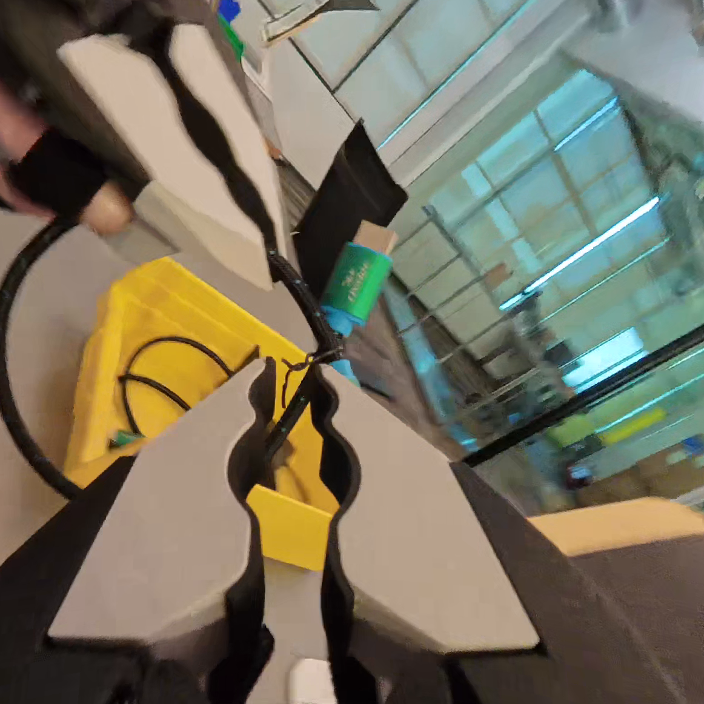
Along the depth axis, the yellow bin near (166, 312) lies beyond the spot at (151, 583) by 15.5 inches.
The spot at (395, 405) has a depth from the camera of 135.8 inches.
From the look of it, the spot at (567, 628) is 2.6 inches from the camera.
As the crow flies, the yellow bin near (166, 312) to the spot at (695, 624) is 19.4 inches.
